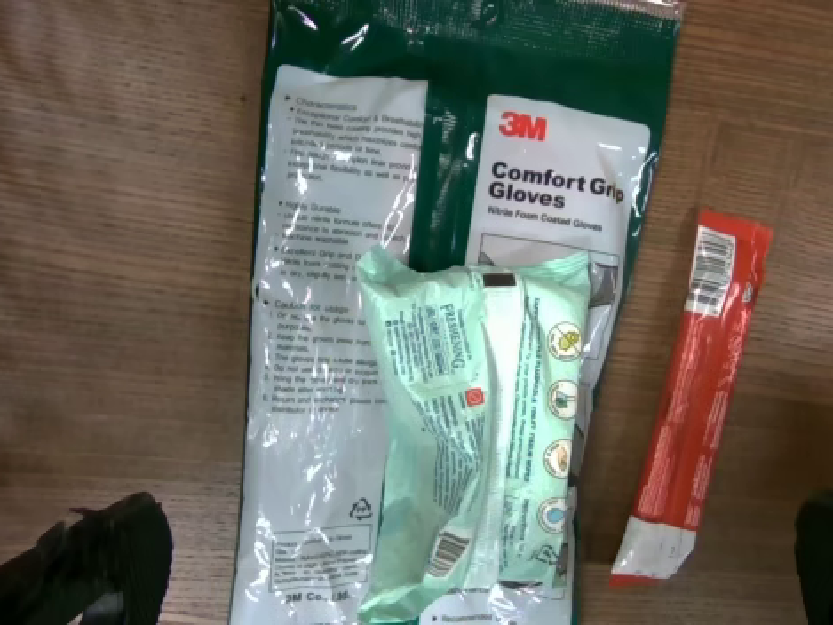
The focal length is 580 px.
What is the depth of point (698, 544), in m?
0.244
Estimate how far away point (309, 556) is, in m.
0.202
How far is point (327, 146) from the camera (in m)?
0.189
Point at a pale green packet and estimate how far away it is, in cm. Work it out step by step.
Position in the image: (473, 325)
Endpoints: (474, 267), (474, 586)
Span in the image = 586 - 267 = 319 px
Real span ≈ 10.8 cm
Distance = focal length · real span / span in the image = 580 · 10.8 / 319 = 19.6 cm
